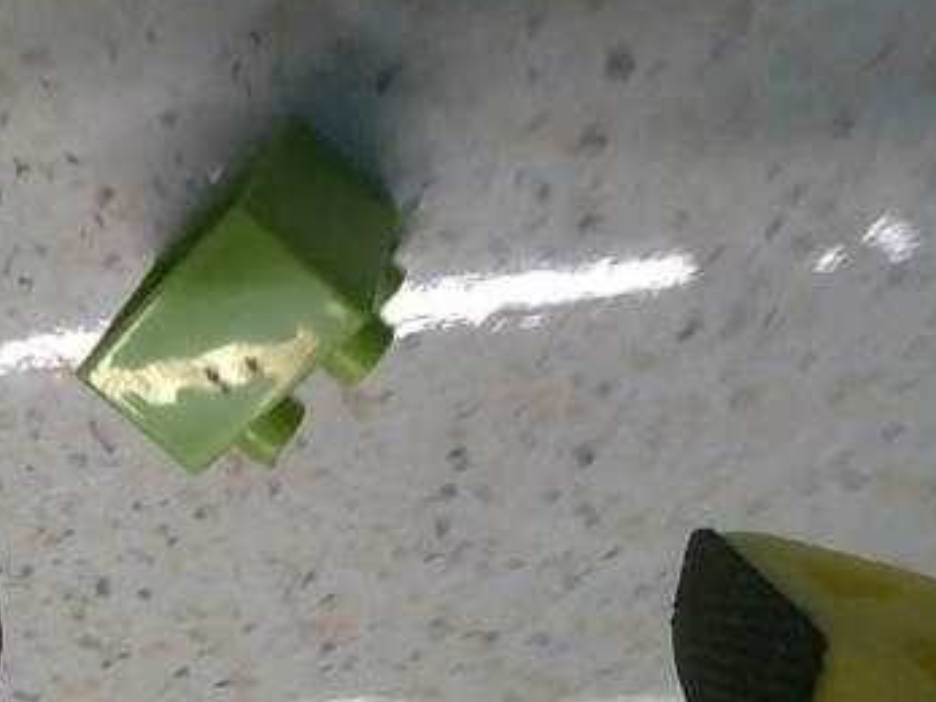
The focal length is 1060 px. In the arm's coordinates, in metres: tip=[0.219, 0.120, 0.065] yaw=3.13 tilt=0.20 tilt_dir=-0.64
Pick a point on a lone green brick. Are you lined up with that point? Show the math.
Lone green brick: at (249, 301)
Spot straight below the gripper: (401, 303)
Offset right in the image ~ -0.014 m
Offset up in the image ~ 0.014 m
Image right, in the arm's axes = (cos(yaw), sin(yaw)) = (cos(3.13), sin(3.13)) = (-1.000, 0.012)
Image up, in the arm's axes = (-sin(yaw), cos(yaw)) = (-0.012, -1.000)
Move = offset right * image right + offset up * image up = -0.014 * (-1.000, 0.012) + 0.014 * (-0.012, -1.000) = (0.014, -0.014) m
Goal = tip + move = (0.219, 0.120) + (0.014, -0.014) = (0.233, 0.106) m
Length of the move = sqrt(0.014**2 + (-0.014)**2) = 0.01980 m
Lined up (within 0.02 m)? 0.01980 < 0.02, so yes
